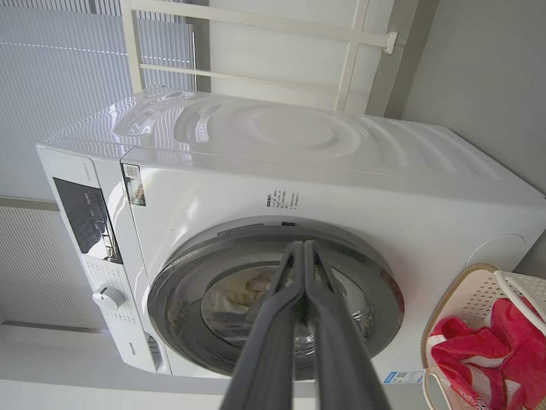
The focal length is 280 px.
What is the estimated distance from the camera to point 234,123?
1.880 feet

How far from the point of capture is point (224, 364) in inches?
25.16

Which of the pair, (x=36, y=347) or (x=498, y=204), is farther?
(x=36, y=347)

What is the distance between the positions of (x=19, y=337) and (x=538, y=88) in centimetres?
317.4

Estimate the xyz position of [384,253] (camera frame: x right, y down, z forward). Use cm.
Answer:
(19.4, 8.5, 47.6)

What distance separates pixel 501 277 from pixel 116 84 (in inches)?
59.88

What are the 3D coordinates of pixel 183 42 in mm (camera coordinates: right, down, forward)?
(-369, -675, 1178)

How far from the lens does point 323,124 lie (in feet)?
2.11

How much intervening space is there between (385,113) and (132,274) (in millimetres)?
1045

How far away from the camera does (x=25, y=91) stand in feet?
4.33

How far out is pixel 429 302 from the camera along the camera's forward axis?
0.54m

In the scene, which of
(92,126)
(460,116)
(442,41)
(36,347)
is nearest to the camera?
(92,126)

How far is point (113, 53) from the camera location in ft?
4.02

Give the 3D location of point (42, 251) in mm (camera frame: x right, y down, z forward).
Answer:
(-1427, 292, 1810)

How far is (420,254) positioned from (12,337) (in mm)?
2913

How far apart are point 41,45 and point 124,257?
1262 millimetres

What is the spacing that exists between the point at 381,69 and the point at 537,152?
2.708 feet

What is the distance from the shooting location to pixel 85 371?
197.5 centimetres

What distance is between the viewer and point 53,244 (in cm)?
178.1

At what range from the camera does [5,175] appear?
5.069 feet

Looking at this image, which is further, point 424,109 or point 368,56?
point 368,56

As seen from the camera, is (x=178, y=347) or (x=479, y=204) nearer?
(x=479, y=204)

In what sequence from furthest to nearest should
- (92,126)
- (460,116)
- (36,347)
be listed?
1. (36,347)
2. (460,116)
3. (92,126)
